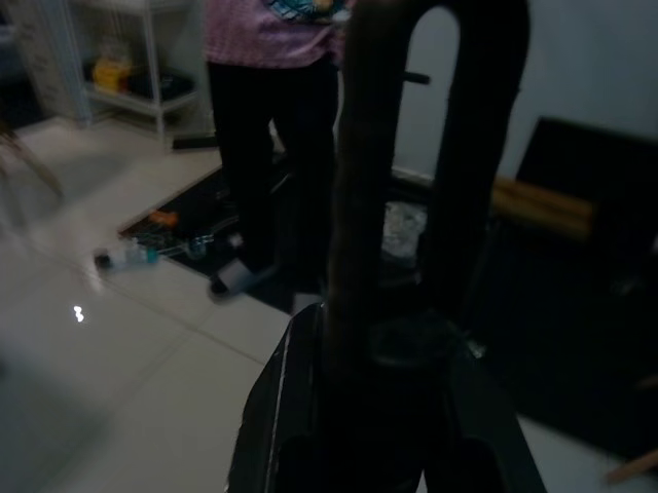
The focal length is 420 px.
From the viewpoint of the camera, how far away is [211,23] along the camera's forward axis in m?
0.996

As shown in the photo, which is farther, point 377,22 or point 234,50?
point 234,50

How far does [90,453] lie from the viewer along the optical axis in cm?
92.1

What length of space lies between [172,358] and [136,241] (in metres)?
0.540

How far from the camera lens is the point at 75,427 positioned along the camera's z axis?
3.140 feet

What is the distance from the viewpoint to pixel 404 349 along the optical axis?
0.070m

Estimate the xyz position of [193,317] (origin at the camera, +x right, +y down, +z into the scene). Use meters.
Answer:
(-0.406, 0.227, 1.235)

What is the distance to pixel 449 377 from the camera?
0.235 ft

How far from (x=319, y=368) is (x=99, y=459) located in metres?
1.086

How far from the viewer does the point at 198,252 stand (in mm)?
1448

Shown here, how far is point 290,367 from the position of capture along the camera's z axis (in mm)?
74

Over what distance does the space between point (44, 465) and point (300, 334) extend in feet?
3.695

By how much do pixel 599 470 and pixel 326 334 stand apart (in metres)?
1.306

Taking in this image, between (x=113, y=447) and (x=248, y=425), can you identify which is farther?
(x=113, y=447)

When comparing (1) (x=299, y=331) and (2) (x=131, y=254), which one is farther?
(2) (x=131, y=254)

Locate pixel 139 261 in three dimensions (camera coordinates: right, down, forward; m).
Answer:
(-0.643, 0.065, 1.393)

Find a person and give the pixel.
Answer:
[243, 123]

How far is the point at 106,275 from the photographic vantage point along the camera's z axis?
1.325 meters
